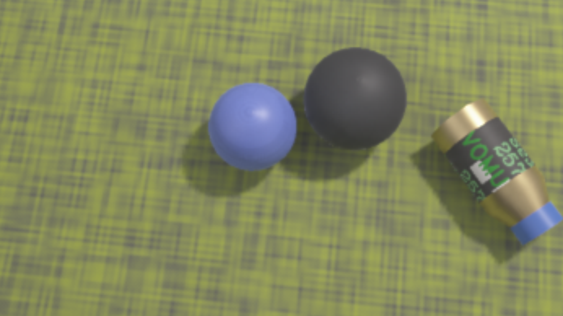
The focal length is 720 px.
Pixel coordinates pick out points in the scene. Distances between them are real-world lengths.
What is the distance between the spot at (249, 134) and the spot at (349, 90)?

0.07 m

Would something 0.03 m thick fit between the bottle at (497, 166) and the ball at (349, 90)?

No

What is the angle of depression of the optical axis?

74°

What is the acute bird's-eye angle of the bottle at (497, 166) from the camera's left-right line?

58°

